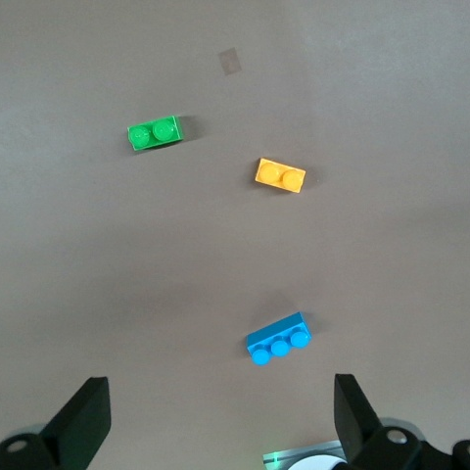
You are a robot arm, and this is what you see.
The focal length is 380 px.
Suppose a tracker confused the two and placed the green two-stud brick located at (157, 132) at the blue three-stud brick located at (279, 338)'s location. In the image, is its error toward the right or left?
Right.

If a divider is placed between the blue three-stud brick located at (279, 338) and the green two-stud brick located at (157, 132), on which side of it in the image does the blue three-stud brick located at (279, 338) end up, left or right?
Right.

